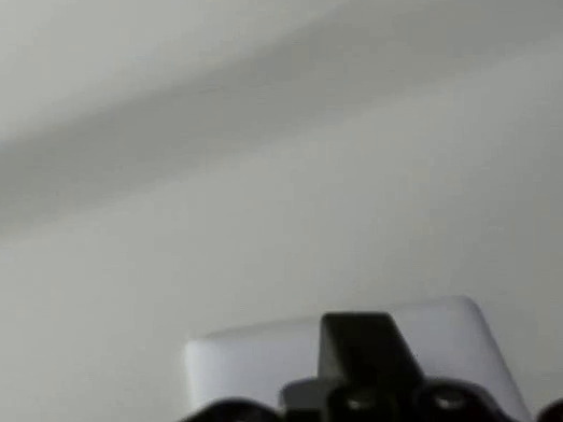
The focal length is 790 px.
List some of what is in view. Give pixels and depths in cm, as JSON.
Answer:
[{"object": "switch plate", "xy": [250, 360], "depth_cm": 18.2}]

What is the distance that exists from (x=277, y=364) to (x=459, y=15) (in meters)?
0.169

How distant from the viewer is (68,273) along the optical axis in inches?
8.46

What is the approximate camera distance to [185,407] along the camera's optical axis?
0.184 meters

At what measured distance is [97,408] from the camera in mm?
184

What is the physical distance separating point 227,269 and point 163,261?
0.74 inches

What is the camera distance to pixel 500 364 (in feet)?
0.579

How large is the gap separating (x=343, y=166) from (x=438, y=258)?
0.044 metres

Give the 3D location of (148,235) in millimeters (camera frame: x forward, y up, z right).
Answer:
(224, -7, -38)

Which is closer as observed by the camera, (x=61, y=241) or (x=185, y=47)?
(x=61, y=241)

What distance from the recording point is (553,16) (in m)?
0.290

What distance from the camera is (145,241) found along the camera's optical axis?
22.3cm

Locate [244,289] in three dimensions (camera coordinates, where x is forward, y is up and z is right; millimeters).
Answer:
(208, -21, -10)

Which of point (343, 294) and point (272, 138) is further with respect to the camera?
point (272, 138)

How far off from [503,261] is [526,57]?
9.1 cm

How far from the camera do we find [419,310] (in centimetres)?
19.1

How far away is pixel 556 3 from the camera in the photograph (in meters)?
0.296
